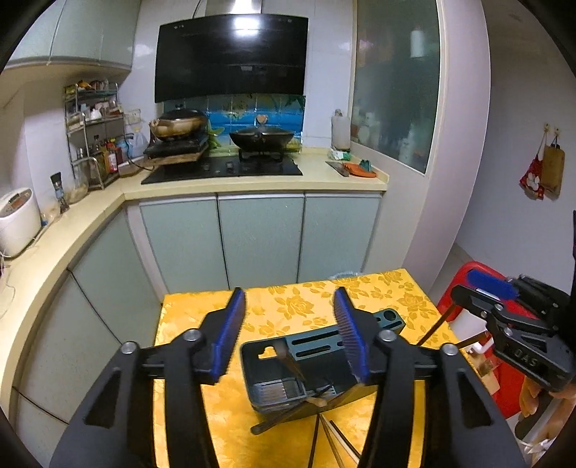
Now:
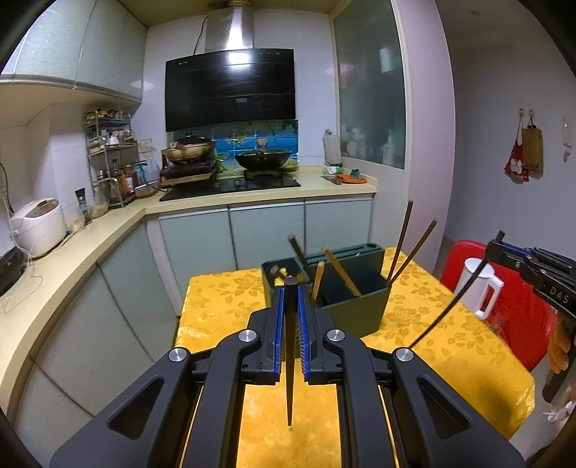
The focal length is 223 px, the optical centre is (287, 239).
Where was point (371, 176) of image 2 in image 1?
[383, 171]
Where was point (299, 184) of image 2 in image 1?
[300, 172]
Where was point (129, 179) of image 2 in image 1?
[112, 156]
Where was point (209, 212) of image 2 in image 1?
[195, 200]
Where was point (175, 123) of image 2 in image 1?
[165, 93]
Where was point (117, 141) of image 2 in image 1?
[100, 115]
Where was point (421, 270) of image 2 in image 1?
[430, 306]
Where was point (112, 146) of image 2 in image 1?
[94, 121]
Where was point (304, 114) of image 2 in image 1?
[312, 90]
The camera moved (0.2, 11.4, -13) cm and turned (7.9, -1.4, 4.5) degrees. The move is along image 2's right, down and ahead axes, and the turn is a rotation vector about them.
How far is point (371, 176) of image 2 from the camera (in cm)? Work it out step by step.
In image 1: (383, 171)
Lens distortion: too large to triangulate
Depth by eye: about 111.3 cm
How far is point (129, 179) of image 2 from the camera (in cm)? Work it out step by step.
In image 1: (112, 156)
Lens distortion: too large to triangulate
Depth by eye: about 107.3 cm
